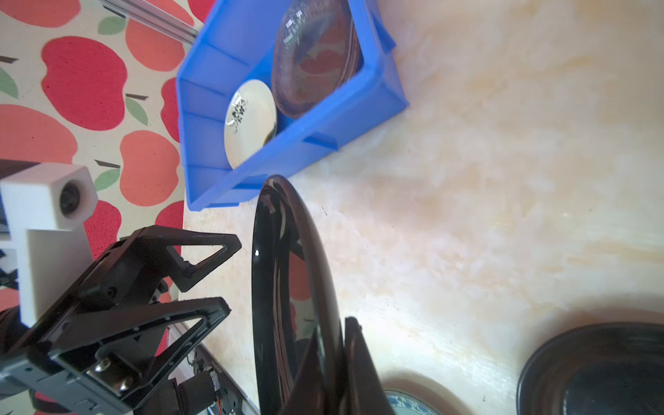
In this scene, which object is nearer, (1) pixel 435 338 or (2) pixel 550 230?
(2) pixel 550 230

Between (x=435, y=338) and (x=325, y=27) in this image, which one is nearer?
(x=435, y=338)

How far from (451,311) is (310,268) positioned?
20.6 cm

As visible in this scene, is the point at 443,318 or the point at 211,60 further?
the point at 211,60

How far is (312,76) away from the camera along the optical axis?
11.94 inches

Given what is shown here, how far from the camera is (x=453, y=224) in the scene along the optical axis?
8.73 inches

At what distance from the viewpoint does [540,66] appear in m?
0.18

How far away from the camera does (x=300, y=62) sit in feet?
1.02

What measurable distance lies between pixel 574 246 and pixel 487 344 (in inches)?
4.05

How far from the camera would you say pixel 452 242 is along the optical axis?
0.729ft

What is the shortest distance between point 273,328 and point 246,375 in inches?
14.53

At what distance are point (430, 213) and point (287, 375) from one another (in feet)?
0.59

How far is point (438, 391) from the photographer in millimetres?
228

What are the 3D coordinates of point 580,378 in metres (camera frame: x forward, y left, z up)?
(0.163, -0.172, -0.118)

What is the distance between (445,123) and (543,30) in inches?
3.59

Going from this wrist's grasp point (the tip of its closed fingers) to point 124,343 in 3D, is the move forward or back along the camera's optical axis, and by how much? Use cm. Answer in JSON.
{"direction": "forward", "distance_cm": 4.9}

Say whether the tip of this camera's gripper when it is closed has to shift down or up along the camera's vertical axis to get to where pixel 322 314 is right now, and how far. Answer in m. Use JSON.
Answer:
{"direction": "up", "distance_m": 0.018}

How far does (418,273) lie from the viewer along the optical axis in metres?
0.24

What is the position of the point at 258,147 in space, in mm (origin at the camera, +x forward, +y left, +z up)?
(403, 134, 84)

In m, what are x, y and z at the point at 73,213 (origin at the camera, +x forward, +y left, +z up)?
(0.149, 0.169, -0.009)

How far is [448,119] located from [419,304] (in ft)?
0.58

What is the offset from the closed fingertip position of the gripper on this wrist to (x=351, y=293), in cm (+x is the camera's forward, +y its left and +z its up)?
(19.8, -2.2, -6.1)

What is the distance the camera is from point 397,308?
0.25 metres

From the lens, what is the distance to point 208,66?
1.284 ft

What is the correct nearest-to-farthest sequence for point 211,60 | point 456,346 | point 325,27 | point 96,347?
1. point 96,347
2. point 456,346
3. point 325,27
4. point 211,60

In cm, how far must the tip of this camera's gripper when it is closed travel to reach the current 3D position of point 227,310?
10.1

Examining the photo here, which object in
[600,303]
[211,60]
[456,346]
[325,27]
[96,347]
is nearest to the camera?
[96,347]
